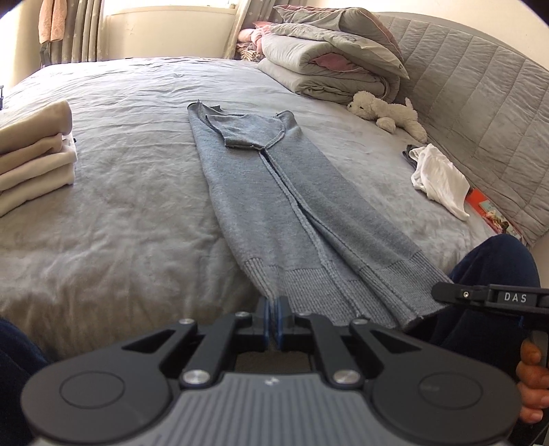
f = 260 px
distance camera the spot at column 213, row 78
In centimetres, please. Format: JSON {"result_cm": 86.5}
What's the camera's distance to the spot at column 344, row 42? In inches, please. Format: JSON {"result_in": 27.5}
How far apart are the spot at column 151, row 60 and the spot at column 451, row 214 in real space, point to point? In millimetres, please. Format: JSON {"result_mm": 1603}
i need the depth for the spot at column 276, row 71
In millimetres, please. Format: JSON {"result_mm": 1004}
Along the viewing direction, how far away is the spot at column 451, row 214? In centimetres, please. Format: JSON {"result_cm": 46.2}
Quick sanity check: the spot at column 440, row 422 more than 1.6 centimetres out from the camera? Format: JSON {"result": true}
